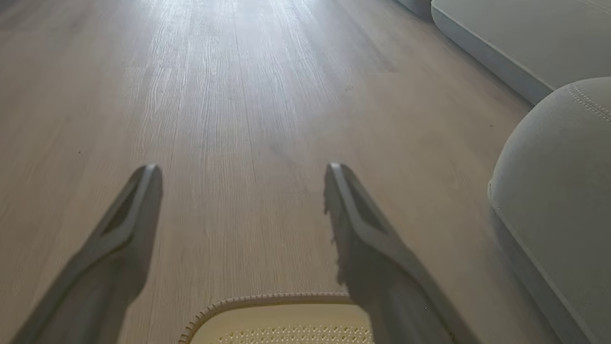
the surface at (x=424, y=60) range from camera (centimetres) = 144
more distant of the surface at (x=42, y=61) / the surface at (x=392, y=26) = surface at (x=392, y=26)
Euclidean distance the surface at (x=164, y=122) to the surface at (x=424, y=60) (centimetres) = 91
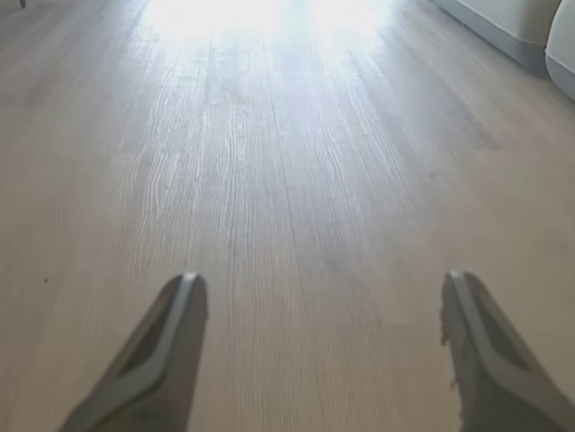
the surface at (x=455, y=6) range from camera (centimetres) = 219
more distant of the surface at (x=282, y=401) / the surface at (x=523, y=87) = surface at (x=523, y=87)
Euclidean distance the surface at (x=64, y=369) to the surface at (x=438, y=374) (centimetres) = 47
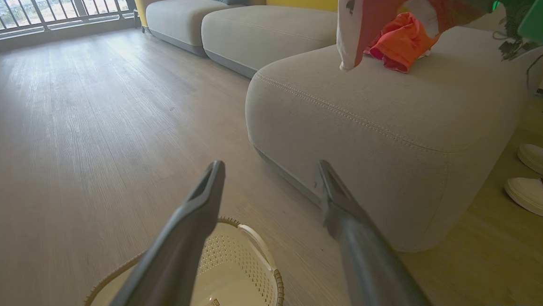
the surface at (x=184, y=23) range from camera (centimetres) = 156
more distant of the surface at (x=431, y=270) / the seat near (x=376, y=113) = surface at (x=431, y=270)
Euclidean distance the seat near (x=376, y=113) to the basket near (x=263, y=260) (centimetres) = 33
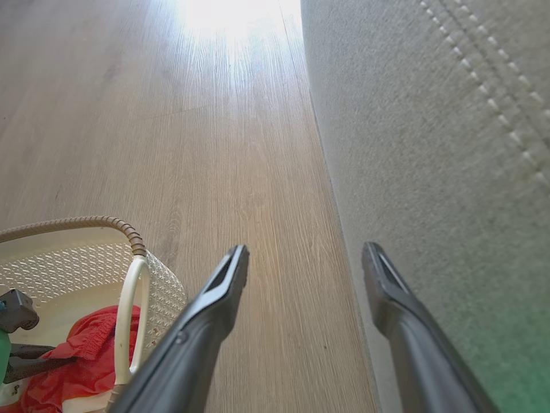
the surface at (x=42, y=66) range from camera (centimetres) = 84
more distant of the surface at (x=30, y=92) / the surface at (x=357, y=99) = surface at (x=30, y=92)
Euclidean distance the surface at (x=42, y=66) to the surface at (x=357, y=99) (centimetres) = 103
